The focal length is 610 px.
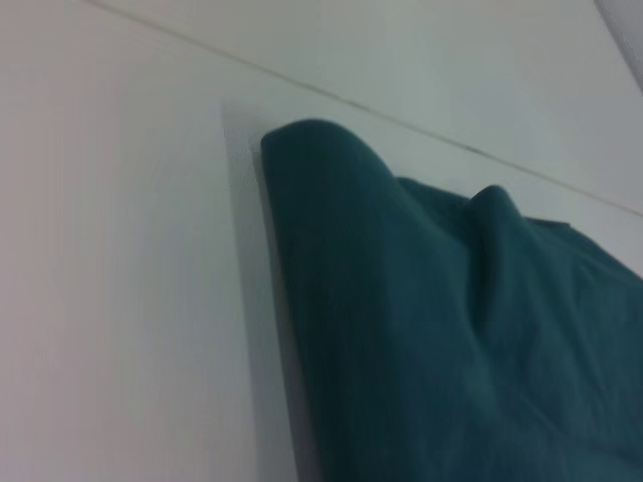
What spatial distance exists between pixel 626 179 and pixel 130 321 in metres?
0.536

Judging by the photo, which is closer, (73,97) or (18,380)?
(18,380)

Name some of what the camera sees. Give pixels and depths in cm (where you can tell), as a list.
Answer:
- counter (122, 251): 21.3 cm
- shirt (452, 341)

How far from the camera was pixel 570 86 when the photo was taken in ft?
2.023

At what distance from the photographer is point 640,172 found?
0.631 metres

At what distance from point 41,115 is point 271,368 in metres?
0.122

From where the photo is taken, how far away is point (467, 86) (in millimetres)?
461

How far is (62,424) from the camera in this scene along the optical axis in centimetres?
17.6

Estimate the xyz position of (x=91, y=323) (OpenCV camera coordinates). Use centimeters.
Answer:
(-7.0, 2.5, 19.4)

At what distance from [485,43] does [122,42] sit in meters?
0.360

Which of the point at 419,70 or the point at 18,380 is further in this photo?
the point at 419,70

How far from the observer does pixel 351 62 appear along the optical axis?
373 millimetres

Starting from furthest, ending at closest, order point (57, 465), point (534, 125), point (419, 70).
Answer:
point (534, 125), point (419, 70), point (57, 465)

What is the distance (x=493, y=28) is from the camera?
0.558 metres

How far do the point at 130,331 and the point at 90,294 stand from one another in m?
0.017

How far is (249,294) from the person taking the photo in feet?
0.782

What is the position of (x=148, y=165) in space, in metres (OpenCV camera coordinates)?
(-0.064, -0.031, 0.237)

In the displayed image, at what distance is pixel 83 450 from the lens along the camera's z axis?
0.576 ft
